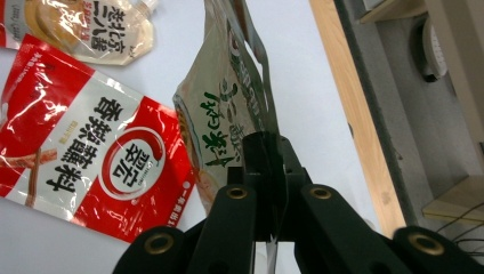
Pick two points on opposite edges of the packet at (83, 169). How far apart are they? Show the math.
True size ≈ 15.6 cm
Opposite edges: (64, 218), (120, 83)
Apparent size = √((120 − 64)² + (218 − 83)²) = 146 px
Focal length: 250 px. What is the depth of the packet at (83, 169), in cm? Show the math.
Depth = focal length × true size / apparent size = 250 × 15.6 / 146 = 26.7 cm
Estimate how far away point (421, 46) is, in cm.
161.7
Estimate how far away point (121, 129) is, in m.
0.29
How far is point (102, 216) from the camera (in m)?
0.26
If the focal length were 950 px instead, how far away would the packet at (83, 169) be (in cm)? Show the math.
Depth = focal length × true size / apparent size = 950 × 15.6 / 146 = 101.5 cm
